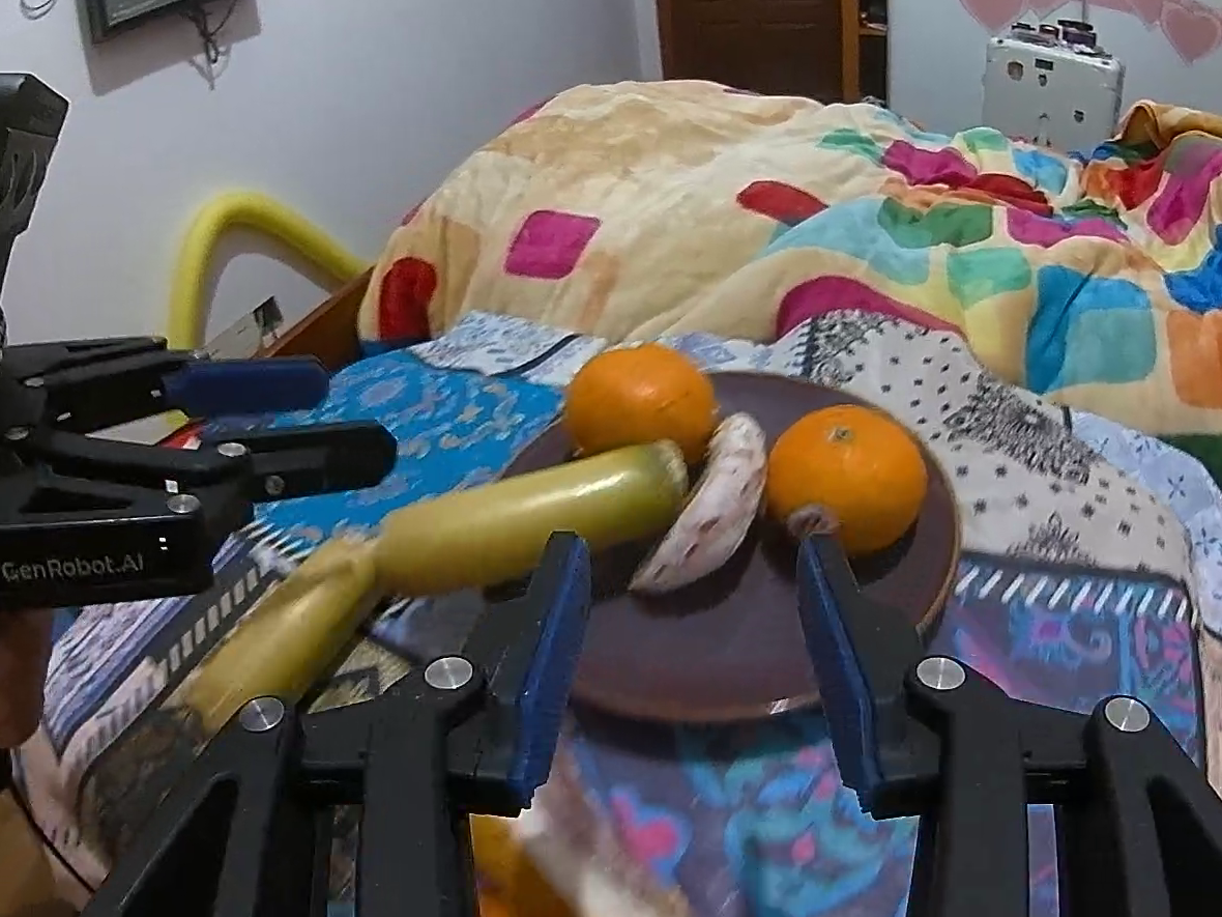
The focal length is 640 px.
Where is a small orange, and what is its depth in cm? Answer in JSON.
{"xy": [841, 465], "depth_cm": 22.3}
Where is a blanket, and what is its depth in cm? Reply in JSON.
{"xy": [1186, 288], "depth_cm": 46.9}
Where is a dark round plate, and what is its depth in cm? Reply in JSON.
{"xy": [715, 649], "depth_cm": 21.4}
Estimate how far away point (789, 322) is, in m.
0.457
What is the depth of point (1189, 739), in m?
0.151
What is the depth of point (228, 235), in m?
1.032
